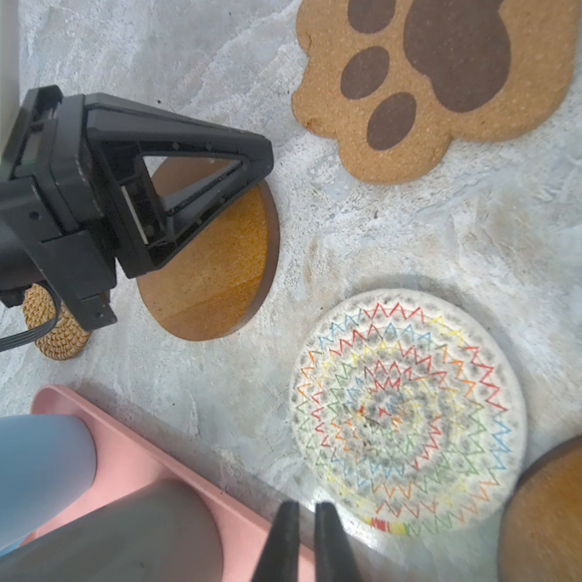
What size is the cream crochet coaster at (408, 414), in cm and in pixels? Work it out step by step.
Real span: about 10.6 cm
Opposite edges: (291, 429), (522, 395)
Span in pixels = sqrt((522 - 291)^2 + (429 - 395)^2) = 233 px
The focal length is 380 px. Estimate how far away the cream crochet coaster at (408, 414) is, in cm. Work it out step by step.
Distance from the camera = focal length * real span / span in pixels = 380 * 10.6 / 233 = 17.3 cm
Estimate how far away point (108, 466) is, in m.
0.28
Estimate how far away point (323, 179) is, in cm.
19.4
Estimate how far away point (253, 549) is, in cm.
21.6
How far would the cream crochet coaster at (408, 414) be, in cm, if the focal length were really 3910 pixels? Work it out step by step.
Distance from the camera = focal length * real span / span in pixels = 3910 * 10.6 / 233 = 177.9 cm
